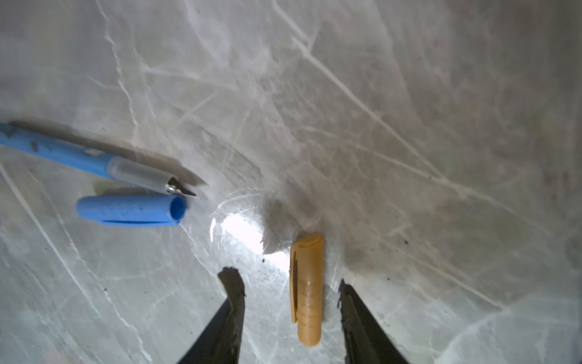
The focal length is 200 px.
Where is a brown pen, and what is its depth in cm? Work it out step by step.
Location: (310, 320)
Edge pixels: (305, 344), (307, 235)
Size in pixels = √((307 - 305)² + (344 - 235)²) = 109 px
Actual size ≈ 5.7 cm
Depth = focal length × actual size / size in pixels = 200 × 5.7 / 109 = 10.5 cm
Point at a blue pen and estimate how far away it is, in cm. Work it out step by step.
Location: (110, 166)
Edge pixels: (93, 173), (99, 151)
Size in pixels = √((99 - 93)² + (173 - 151)²) = 23 px
Actual size ≈ 1.1 cm
Depth = focal length × actual size / size in pixels = 200 × 1.1 / 23 = 9.6 cm
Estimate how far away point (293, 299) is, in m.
0.109
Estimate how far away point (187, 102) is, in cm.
9.7
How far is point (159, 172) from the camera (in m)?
0.104
